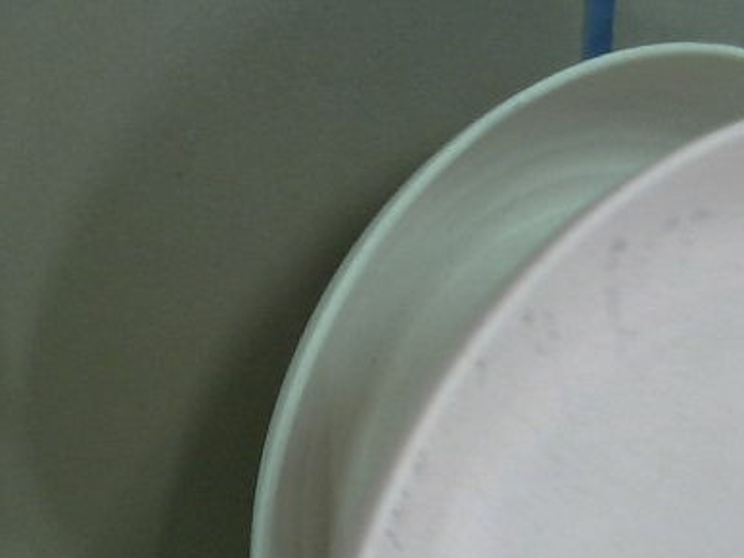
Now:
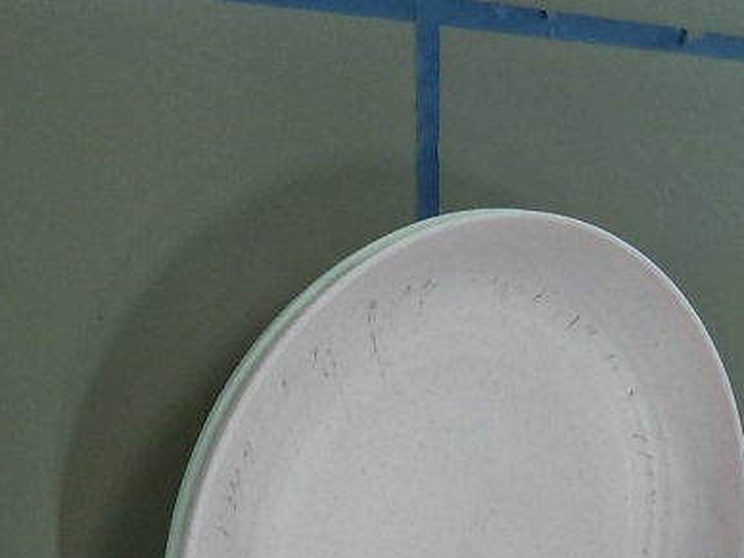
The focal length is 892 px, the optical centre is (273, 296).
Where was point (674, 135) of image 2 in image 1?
out of view
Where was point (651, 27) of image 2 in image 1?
out of view
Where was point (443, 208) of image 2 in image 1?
[616, 55]
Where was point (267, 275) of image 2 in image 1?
[393, 127]
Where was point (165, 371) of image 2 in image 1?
[261, 243]
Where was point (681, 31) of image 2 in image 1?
out of view
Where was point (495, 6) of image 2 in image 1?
out of view
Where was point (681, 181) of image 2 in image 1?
out of view
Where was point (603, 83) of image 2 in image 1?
out of view
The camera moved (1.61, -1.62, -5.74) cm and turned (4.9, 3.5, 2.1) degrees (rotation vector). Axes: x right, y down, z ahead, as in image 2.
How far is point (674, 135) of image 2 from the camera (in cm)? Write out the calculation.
In image 1: out of view, so can't triangulate
Depth ~ 35.2 cm
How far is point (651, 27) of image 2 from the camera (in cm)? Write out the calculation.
In image 1: out of view, so can't triangulate
Depth ~ 34.3 cm
